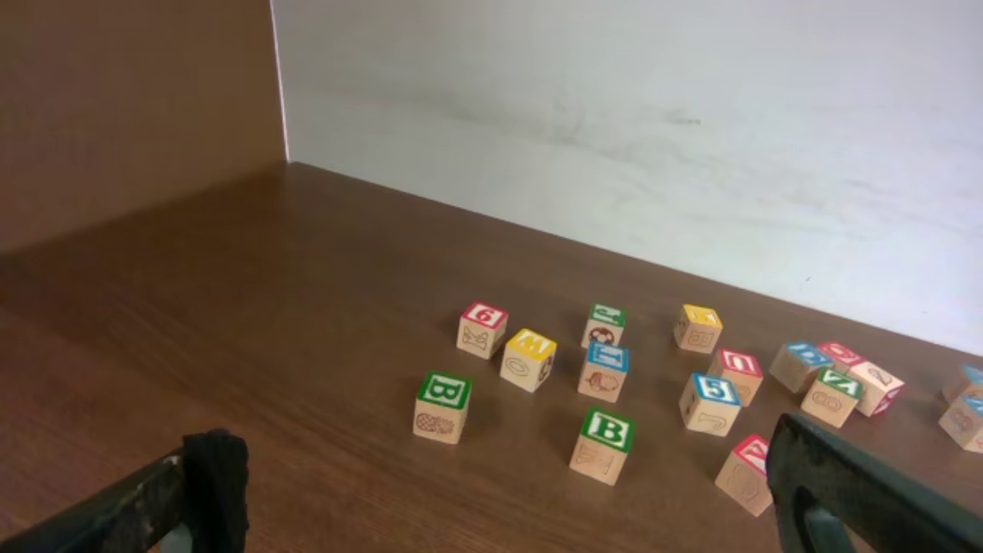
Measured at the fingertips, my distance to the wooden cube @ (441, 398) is 22 cm.
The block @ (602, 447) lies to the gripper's right.
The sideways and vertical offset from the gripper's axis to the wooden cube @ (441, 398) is 3 cm to the left and 13 cm down.
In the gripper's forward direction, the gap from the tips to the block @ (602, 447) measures 15 cm.
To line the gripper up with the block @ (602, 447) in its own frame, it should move 7 cm to the right and 15 cm down.
